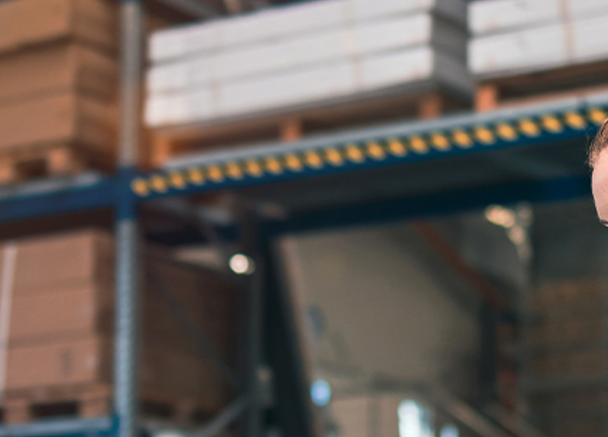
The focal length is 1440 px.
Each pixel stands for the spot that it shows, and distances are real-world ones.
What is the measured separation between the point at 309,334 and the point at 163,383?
39.4 inches

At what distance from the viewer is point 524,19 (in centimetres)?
554

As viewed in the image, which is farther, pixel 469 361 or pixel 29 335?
pixel 469 361

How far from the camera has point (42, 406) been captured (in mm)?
6589

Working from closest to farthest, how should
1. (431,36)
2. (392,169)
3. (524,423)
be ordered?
(431,36), (392,169), (524,423)

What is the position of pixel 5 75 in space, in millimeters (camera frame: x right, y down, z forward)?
(-1341, -639, 6546)

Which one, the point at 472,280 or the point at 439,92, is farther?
the point at 472,280

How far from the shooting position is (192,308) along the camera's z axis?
6.91 metres

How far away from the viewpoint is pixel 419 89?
5.67 m

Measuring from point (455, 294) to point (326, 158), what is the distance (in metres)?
9.69

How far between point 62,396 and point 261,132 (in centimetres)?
144

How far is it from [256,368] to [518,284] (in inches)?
368

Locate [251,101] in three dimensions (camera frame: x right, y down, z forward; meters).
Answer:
(-0.22, -0.49, 6.02)

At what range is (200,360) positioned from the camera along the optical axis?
6862mm

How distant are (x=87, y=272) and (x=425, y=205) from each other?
1.72 m

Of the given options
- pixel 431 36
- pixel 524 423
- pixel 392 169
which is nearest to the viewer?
pixel 431 36

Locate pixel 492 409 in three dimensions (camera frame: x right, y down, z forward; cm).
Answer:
(197, 198, 1484)

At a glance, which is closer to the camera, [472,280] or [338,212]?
[338,212]

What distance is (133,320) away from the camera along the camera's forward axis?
6.17 meters

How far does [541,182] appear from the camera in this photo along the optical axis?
6.62m

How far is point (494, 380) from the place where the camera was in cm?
1542

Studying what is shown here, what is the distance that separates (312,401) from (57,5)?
87.3 inches

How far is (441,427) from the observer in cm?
1389
